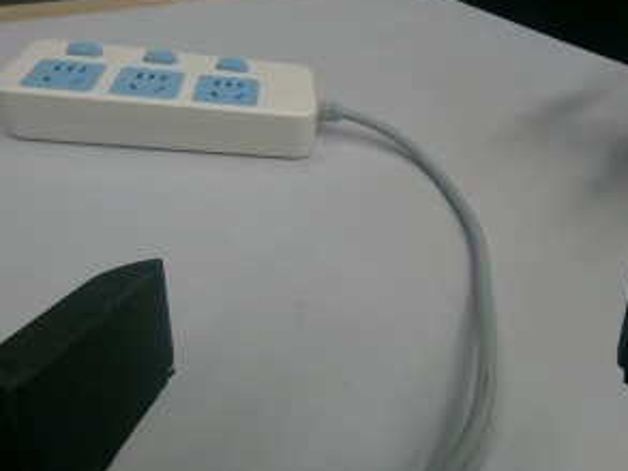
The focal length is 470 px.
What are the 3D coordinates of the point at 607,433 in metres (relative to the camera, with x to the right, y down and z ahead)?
(0.113, 0.077, 0.168)

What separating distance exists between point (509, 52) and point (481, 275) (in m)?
0.34

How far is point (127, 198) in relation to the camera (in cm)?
24.0

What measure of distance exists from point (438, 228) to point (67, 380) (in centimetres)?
21.1

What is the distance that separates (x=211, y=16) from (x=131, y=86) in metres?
0.21

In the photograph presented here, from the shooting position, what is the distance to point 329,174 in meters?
0.27

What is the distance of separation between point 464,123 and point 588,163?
0.09 metres

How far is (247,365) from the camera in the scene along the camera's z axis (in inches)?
6.98

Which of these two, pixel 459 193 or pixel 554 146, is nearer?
pixel 459 193

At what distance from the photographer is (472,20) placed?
526mm

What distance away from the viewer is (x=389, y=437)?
16.1 cm

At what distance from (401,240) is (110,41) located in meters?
0.28

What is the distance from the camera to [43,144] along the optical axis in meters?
0.26

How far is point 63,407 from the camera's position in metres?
0.06

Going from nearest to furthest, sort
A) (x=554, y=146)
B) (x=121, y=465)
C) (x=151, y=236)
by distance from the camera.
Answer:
(x=121, y=465) < (x=151, y=236) < (x=554, y=146)

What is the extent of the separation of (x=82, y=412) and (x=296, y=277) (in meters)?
0.15

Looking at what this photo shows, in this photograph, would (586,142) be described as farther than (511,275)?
Yes

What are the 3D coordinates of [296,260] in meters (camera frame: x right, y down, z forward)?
(-0.008, 0.012, 0.220)

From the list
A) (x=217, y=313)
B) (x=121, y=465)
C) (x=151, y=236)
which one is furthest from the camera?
(x=151, y=236)

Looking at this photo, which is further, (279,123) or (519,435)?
(279,123)

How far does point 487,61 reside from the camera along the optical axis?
1.451 feet

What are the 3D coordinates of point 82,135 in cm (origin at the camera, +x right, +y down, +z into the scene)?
(-12.3, -5.3, 25.9)

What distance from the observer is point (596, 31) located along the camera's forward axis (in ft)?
1.81
